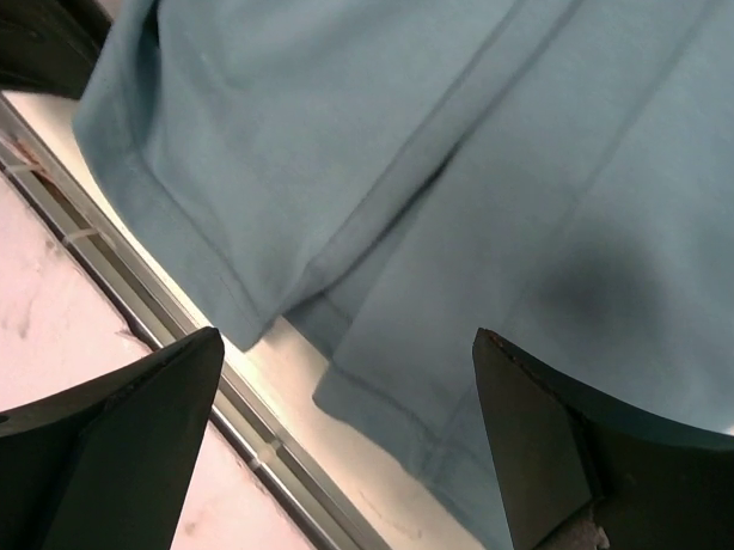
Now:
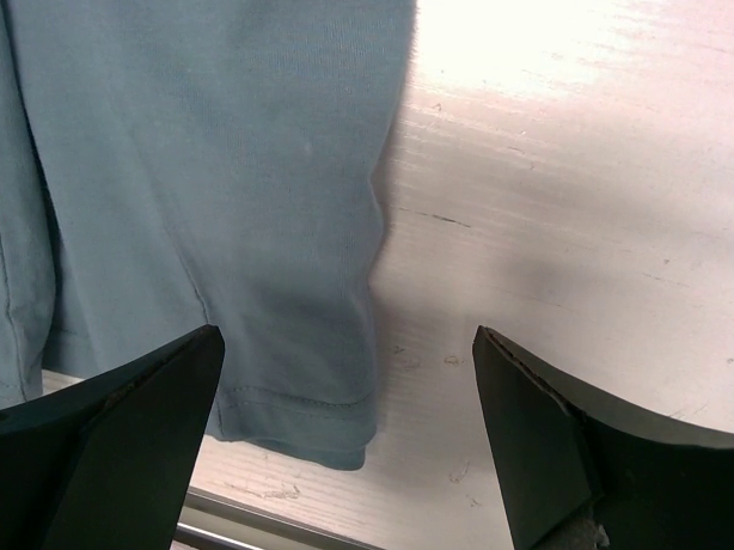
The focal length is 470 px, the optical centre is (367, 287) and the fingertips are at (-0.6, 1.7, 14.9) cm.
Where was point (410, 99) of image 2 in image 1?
out of view
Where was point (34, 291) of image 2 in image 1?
[340, 261]
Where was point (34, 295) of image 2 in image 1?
[336, 264]
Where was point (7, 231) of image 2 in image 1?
[368, 208]
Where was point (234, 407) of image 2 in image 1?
[445, 457]
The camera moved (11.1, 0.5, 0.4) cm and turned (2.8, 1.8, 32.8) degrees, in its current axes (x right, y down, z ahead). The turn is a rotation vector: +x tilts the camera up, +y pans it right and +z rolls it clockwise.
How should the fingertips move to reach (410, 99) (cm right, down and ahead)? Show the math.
Match in image 1: out of view, so can't triangulate
Depth by eye ~ 13.7 cm
Right of the camera = (x - centre x) * depth / focal length = (410 - 367) * 13.7 / 470 = 1.3 cm
Down from the camera = (y - centre y) * depth / focal length = (99 - 287) * 13.7 / 470 = -5.5 cm
Offset = (right, down, depth) - fingertips = (1.3, -5.5, 13.7) - (-0.6, 1.7, 14.9) = (1.9, -7.2, -1.2) cm
Is that point where the fingertips would close? no
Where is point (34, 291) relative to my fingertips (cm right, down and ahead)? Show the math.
Match in image 1: (340, 261)
Lens distortion: small
Without the rotation = (340, 261) rotated by (-2.8, -1.8, -32.8) degrees = (323, 306)
Parallax in x = 323 - 34 = 289 px
Pixels from centre = 323 - 367 = -44 px
Depth = (focal length * move right - pixels from centre * move ahead) / parallax = (470 * 11.1 - (-44) * 0.4) / 289 = (5217 - (-17.6)) / 289 = 5234.6 / 289 = 18.1 cm
Right of the camera ~ -13.0 cm
Down from the camera ~ 0.2 cm
Offset = (right, down, depth) - fingertips = (-13.0, 0.2, 18.1) - (-0.6, 1.7, 14.9) = (-12.4, -1.5, 3.2) cm
Is that point where the fingertips would close? no
